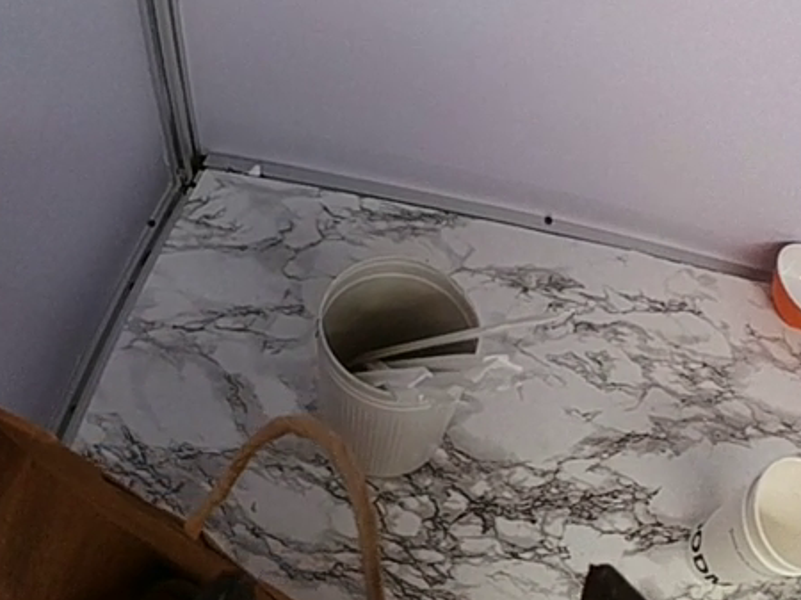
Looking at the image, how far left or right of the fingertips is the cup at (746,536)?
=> That's 23.6 centimeters to the right.
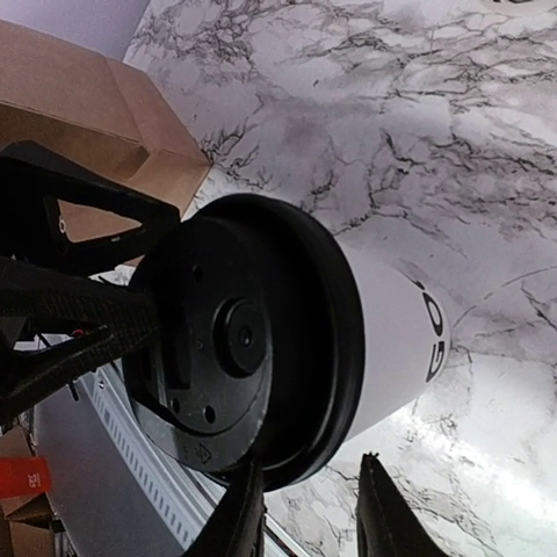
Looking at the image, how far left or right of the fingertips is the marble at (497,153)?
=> That's 9.1 centimeters to the right.
